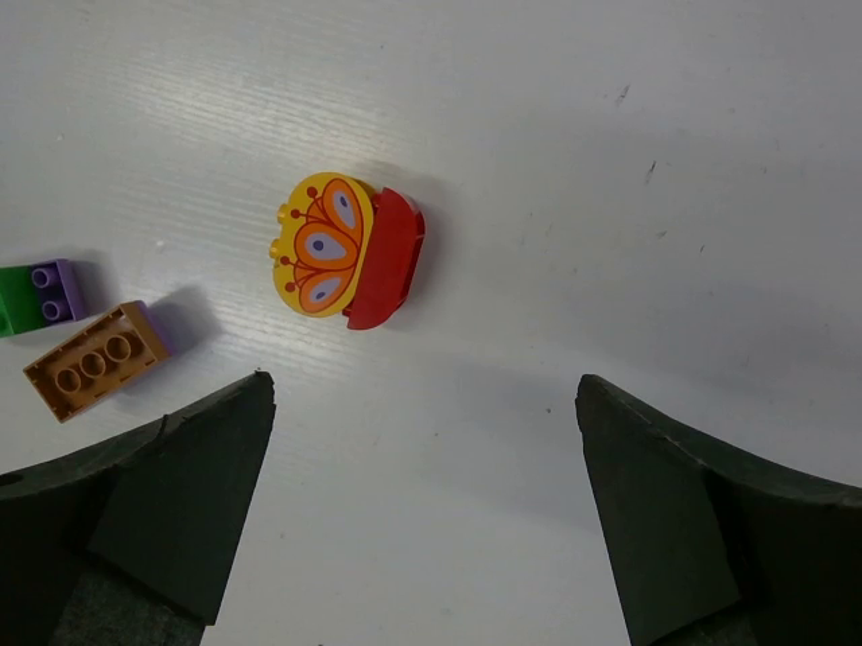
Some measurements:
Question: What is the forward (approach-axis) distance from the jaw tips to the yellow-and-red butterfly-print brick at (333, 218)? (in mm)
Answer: 97 millimetres

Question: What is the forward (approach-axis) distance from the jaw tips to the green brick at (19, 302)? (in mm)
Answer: 82 millimetres

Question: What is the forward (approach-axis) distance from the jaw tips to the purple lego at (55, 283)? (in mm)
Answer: 95 millimetres

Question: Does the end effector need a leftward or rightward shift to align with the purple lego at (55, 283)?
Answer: left

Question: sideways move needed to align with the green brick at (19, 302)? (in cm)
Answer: left 19.5 centimetres

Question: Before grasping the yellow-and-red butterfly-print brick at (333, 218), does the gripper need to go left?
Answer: yes

